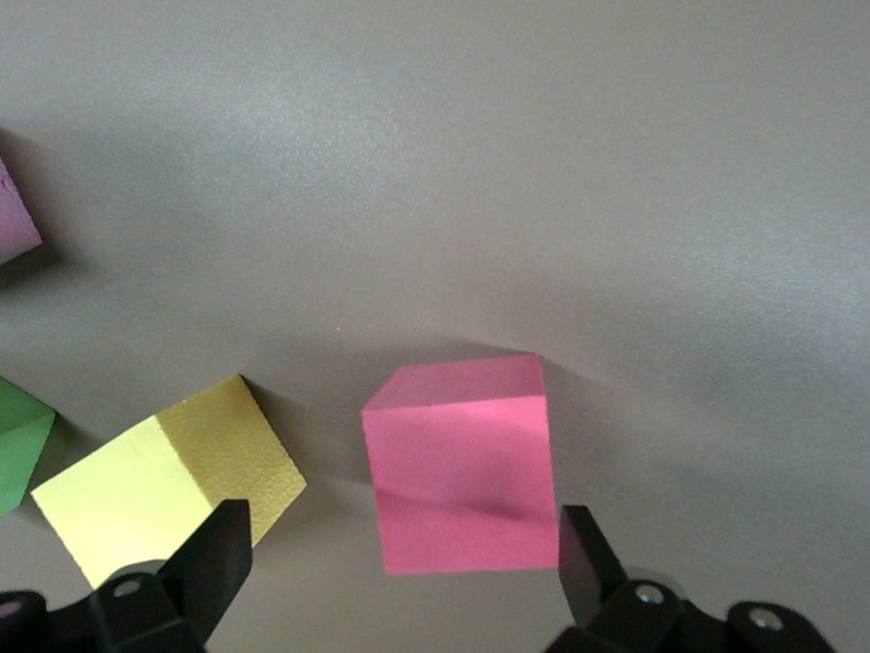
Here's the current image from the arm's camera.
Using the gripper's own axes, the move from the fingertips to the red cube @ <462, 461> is 0.02 metres right, 0.02 metres up and 0.01 metres forward.
